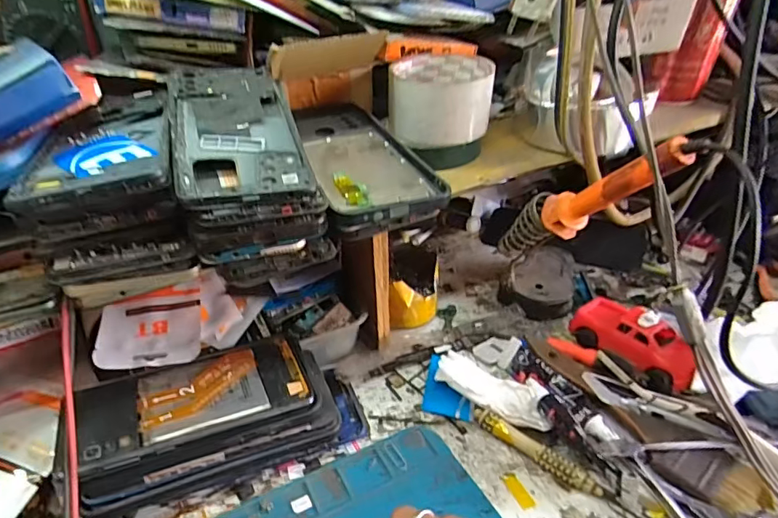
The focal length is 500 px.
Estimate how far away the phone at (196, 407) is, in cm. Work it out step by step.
Edge pixels: (78, 439), (308, 369)
Actual size across the view ≈ 16.0 cm
Size in pixels = √((308 − 78)² + (439 − 369)²) = 240 px
Distance from the camera = focal length × actual size ÷ size in pixels = 500 × 16.0 ÷ 240 = 33.3 cm
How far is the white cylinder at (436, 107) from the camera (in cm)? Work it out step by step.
Edge pixels: (388, 100), (492, 100)
Actual size across the view ≈ 8.5 cm
Size in pixels = 492 − 388 = 104 px
Distance from the camera = focal length × actual size ÷ size in pixels = 500 × 8.5 ÷ 104 = 40.9 cm
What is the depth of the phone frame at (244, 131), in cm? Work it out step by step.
Edge pixels: (172, 173), (313, 173)
Actual size across the view ≈ 8.6 cm
Size in pixels = 313 − 172 = 141 px
Distance from the camera = focal length × actual size ÷ size in pixels = 500 × 8.6 ÷ 141 = 30.5 cm
